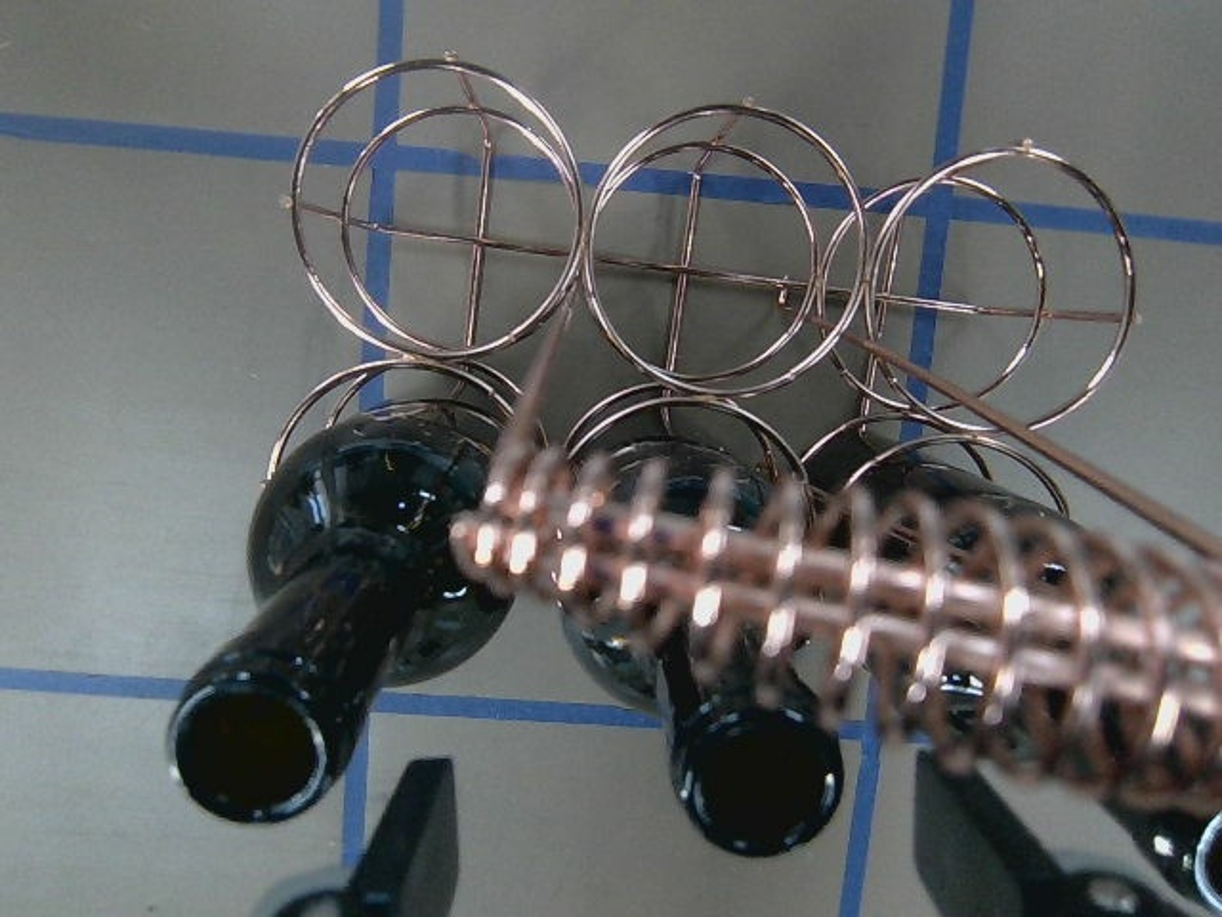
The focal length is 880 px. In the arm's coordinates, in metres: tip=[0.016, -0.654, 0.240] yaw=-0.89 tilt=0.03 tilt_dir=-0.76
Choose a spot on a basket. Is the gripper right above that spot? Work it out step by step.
Basket: pixel (802, 575)
Where the gripper would land: (675, 754)
Offset right in the image ~ 0.006 m
Offset up in the image ~ 0.053 m
Image right, in the arm's axes = (cos(yaw), sin(yaw)) = (cos(-0.89), sin(-0.89)) = (0.629, -0.777)
Image up, in the arm's axes = (-sin(yaw), cos(yaw)) = (0.777, 0.629)
Move = offset right * image right + offset up * image up = 0.006 * (0.629, -0.777) + 0.053 * (0.777, 0.629) = (0.045, 0.029) m
New position = tip + move = (0.016, -0.654) + (0.045, 0.029) = (0.061, -0.625) m
Length of the move = sqrt(0.045**2 + 0.029**2) = 0.054 m
Lined up (within 0.02 m)? 0.054 >= 0.02, so no
